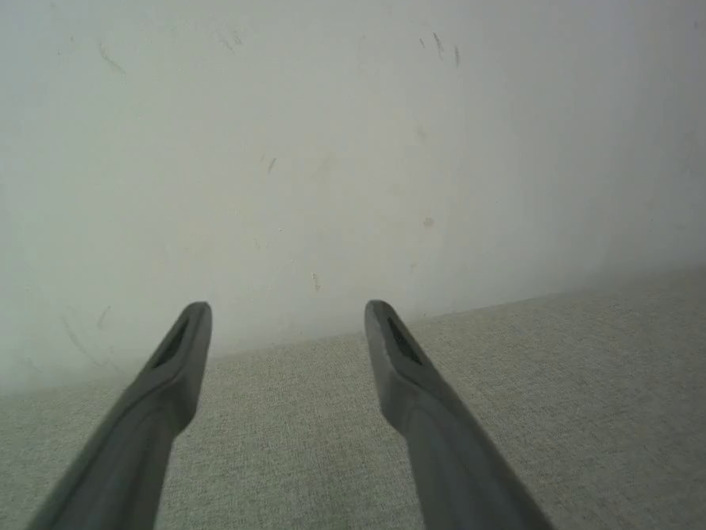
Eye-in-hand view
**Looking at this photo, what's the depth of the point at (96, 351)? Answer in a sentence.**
In camera coordinates, the point at (96, 351) has a depth of 365 mm.

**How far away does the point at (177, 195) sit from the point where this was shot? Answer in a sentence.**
From the viewpoint of this photo, the point at (177, 195) is 327 mm away.

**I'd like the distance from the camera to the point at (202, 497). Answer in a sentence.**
The point at (202, 497) has a depth from the camera of 182 mm.

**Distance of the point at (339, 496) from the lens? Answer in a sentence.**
Seen from the camera, the point at (339, 496) lies at a depth of 178 mm.

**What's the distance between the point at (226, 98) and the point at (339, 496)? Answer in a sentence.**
The point at (226, 98) and the point at (339, 496) are 292 mm apart.

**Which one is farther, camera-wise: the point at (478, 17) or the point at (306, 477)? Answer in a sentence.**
Between the point at (478, 17) and the point at (306, 477), the greater distance from the camera belongs to the point at (478, 17).

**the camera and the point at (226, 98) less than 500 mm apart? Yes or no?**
Yes.

